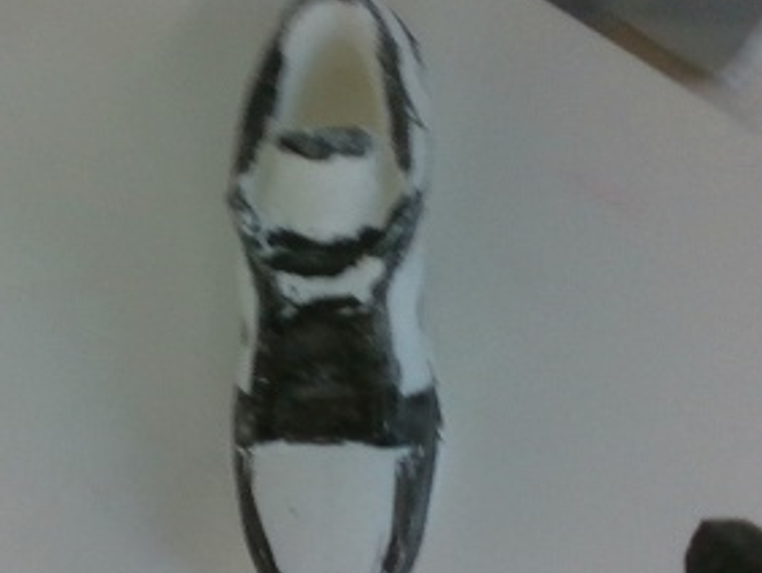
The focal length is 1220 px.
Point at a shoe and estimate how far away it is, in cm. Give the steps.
Location: (336, 412)
Edges: (242, 307), (417, 301)
Size in pixels = sqrt((417 - 242)^2 + (307 - 301)^2) = 175 px
Real size ≈ 4.4 cm
Distance = focal length * real size / size in pixels = 1220 * 4.4 / 175 = 30.7 cm
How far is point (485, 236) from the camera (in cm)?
34.9
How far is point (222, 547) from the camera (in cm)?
35.0
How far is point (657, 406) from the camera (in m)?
0.332
